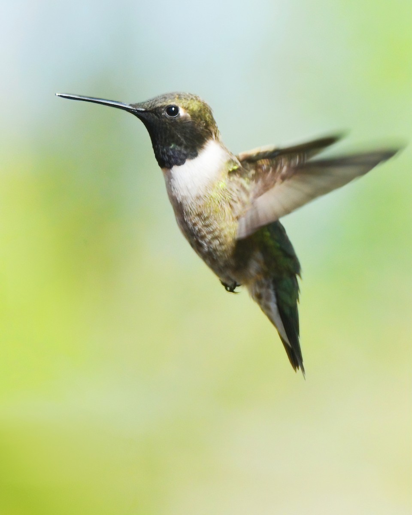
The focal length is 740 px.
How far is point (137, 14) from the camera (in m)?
0.235
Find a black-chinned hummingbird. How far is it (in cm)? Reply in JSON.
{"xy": [241, 201], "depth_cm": 15.8}
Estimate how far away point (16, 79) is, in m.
0.236
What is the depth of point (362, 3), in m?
0.237
